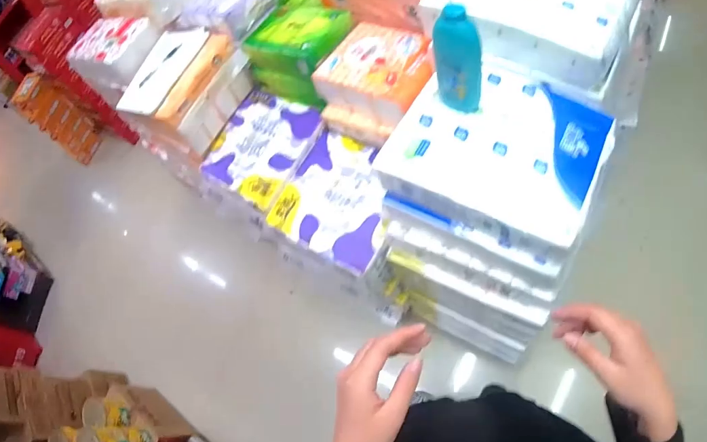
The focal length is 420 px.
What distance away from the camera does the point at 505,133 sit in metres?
0.618

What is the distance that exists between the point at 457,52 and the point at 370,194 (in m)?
0.434

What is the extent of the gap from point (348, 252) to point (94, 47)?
1.060m

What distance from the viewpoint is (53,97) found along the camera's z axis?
74.11 inches

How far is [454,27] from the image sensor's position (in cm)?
50.8

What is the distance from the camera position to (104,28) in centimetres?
108.2

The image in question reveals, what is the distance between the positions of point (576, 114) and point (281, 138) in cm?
68.8

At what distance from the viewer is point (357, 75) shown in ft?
2.752

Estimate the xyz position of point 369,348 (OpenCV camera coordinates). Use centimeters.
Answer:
(1.2, 10.5, 33.3)

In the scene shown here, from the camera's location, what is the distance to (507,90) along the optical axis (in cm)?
65.0

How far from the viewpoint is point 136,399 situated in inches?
53.30

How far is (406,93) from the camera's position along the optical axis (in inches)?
30.53

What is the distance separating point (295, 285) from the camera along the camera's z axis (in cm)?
157.6

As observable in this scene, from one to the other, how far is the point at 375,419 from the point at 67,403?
1571mm

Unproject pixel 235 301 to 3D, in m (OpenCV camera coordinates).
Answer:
(-0.589, 0.382, 1.976)

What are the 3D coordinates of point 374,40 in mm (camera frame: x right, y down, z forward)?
(33, -405, 868)
